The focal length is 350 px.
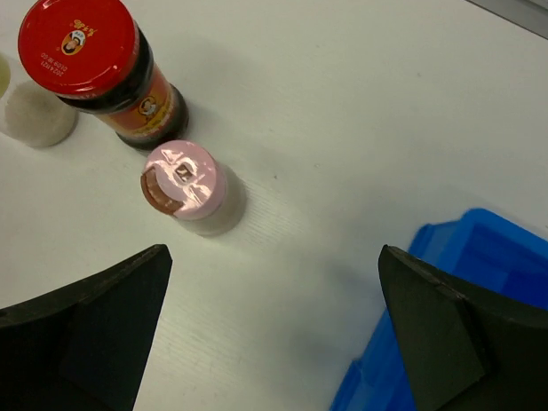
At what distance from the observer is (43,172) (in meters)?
0.32

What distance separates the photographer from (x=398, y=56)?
32.9 centimetres

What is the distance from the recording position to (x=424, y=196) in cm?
31.3

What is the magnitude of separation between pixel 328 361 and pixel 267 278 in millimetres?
87

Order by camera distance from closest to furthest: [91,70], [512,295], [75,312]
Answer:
[75,312] → [91,70] → [512,295]

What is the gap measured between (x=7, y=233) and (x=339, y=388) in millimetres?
322

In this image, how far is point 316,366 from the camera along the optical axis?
29.6 cm

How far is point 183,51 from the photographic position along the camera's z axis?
0.33 metres

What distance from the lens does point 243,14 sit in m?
0.34

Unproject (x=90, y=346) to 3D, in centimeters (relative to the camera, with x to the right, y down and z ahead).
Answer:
(-4.6, 3.6, 8.7)

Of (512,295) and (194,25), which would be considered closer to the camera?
(512,295)

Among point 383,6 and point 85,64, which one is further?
point 383,6

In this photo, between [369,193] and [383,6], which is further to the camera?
[383,6]

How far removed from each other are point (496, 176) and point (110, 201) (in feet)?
1.15

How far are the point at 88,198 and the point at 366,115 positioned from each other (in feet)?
0.87

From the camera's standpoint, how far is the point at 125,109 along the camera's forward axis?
0.23 m

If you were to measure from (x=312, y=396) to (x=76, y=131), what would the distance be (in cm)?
31.6

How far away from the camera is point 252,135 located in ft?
1.05

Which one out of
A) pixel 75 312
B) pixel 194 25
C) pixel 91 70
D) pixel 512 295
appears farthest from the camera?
pixel 194 25

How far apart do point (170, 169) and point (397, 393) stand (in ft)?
0.84

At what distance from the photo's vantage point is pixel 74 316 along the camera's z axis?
0.265 ft

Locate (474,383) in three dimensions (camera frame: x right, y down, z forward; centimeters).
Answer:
(4.4, 3.9, 7.7)

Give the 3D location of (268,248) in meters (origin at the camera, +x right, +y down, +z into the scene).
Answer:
(-0.005, 0.038, 0.308)
